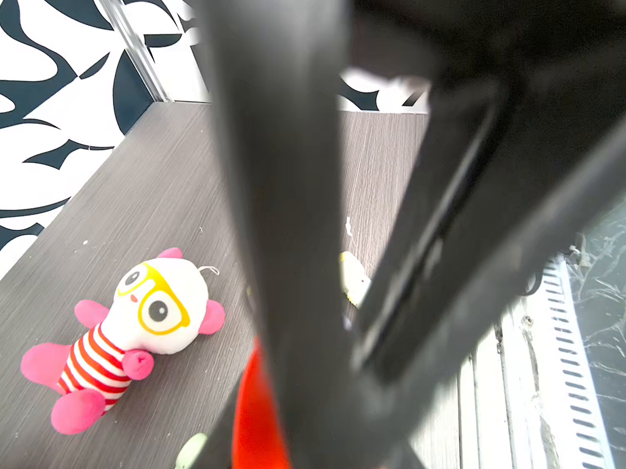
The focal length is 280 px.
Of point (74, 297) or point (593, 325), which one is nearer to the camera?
point (593, 325)

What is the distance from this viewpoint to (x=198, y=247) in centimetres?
45.2

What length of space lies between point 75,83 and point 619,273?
3.152 feet

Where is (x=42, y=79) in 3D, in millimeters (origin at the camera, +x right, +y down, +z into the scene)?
(-511, -273, 499)

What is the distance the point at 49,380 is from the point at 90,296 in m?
0.15

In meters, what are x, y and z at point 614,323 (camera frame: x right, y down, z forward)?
(0.344, 0.096, 0.340)

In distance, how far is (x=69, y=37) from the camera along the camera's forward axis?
53.4cm

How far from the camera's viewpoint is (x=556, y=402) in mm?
306

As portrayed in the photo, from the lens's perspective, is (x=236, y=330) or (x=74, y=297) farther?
(x=74, y=297)

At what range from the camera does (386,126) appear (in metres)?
0.57

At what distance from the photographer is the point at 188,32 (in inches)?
24.30

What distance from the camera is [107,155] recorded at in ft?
2.10

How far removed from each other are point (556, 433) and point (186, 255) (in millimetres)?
493

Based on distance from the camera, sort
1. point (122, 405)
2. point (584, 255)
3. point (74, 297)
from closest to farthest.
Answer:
point (122, 405) < point (584, 255) < point (74, 297)

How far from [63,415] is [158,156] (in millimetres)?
468

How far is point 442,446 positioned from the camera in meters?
0.29

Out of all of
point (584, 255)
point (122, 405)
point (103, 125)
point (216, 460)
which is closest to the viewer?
point (216, 460)

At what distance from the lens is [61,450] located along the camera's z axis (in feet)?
1.04

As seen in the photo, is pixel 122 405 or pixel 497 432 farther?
pixel 122 405

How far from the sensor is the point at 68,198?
57.3cm

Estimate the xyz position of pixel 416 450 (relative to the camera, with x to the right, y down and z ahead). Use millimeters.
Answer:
(23, 44, 64)

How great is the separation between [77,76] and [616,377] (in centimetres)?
95.8

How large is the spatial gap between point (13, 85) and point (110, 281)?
37.3cm
